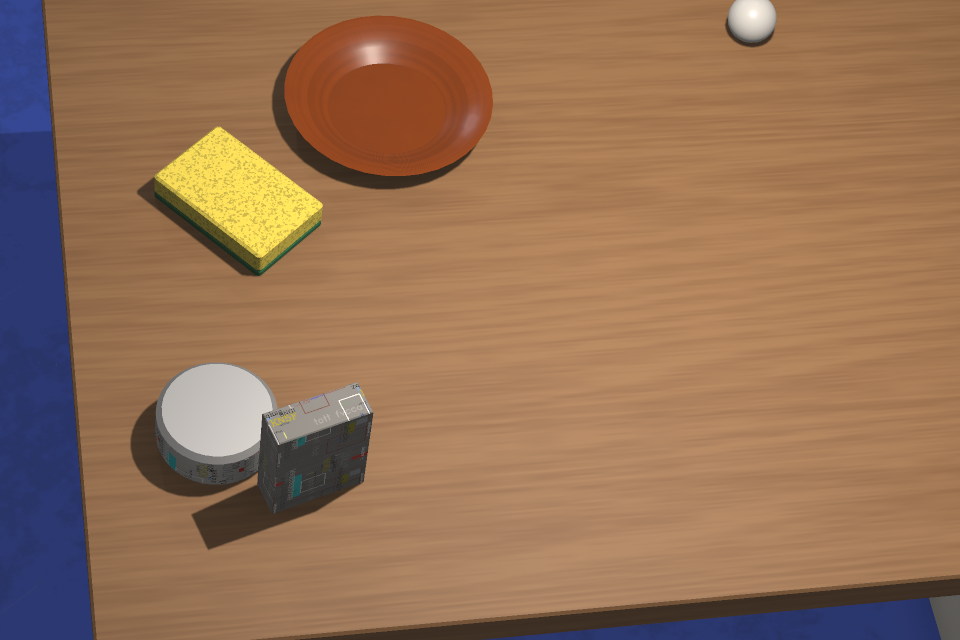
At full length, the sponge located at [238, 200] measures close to 0.11 metres.
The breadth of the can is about 0.08 metres.
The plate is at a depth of 1.92 metres.
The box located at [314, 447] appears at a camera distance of 1.64 metres.
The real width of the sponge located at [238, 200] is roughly 0.07 metres.
